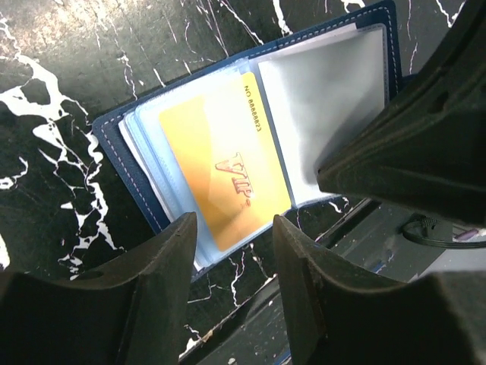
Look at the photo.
How should the gripper move laterally to line up with the card holder @ (x=154, y=179): to the right or to the left?
Answer:
left
The location of the card holder @ (x=154, y=179): how do I move the yellow credit card @ (x=218, y=133) there, using the camera's left/right, up/down and forward/back? Give it in cm.
Answer:
left: 3.0 centimeters, down: 2.3 centimeters, back: 0.6 centimeters
